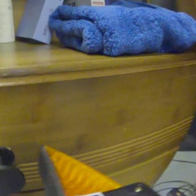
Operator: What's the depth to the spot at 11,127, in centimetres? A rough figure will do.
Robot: About 14 centimetres.
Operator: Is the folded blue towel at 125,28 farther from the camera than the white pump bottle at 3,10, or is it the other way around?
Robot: The white pump bottle.
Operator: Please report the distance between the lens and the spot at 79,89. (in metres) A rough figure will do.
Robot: About 0.16 metres.
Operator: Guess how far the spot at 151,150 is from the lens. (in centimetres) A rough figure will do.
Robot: About 24 centimetres.
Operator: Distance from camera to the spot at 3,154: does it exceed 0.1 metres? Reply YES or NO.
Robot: YES.
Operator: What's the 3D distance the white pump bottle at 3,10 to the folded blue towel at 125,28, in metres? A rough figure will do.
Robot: About 0.31 metres.
